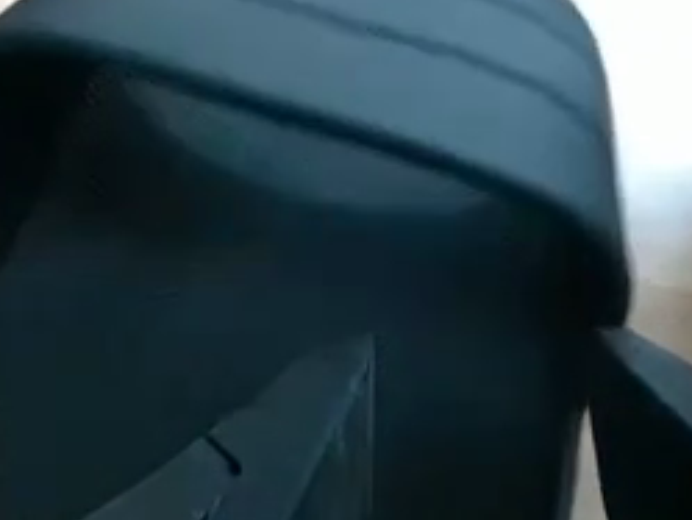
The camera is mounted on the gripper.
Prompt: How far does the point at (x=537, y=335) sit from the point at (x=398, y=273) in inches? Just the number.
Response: 0.9

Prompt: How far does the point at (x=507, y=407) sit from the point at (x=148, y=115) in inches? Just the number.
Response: 2.9

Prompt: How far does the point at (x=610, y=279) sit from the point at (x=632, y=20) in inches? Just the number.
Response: 5.1

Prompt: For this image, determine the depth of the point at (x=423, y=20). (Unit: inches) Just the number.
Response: 5.0

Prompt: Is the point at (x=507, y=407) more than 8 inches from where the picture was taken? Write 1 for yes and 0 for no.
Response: 0

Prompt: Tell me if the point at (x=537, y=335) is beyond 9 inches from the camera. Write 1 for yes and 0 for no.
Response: 0

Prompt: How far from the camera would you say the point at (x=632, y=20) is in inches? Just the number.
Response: 8.6

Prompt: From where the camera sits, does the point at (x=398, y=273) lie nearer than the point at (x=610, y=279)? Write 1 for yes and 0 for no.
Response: 0

